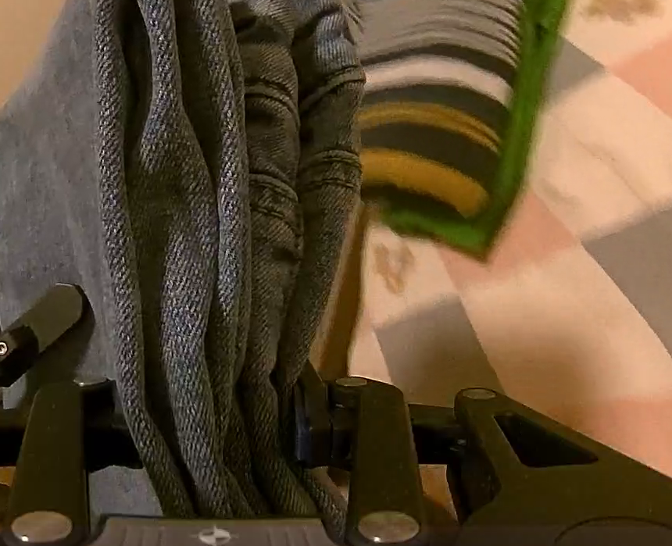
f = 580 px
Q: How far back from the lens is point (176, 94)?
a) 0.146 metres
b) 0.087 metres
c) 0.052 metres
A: b
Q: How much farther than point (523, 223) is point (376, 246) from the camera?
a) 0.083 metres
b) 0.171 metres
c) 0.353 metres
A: b
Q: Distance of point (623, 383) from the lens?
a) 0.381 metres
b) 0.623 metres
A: a
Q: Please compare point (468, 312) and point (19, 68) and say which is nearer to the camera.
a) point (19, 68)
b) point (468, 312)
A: b
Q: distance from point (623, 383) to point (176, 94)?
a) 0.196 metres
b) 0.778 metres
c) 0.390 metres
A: c
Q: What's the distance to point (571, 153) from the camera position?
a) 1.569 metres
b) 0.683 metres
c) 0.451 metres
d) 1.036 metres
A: c
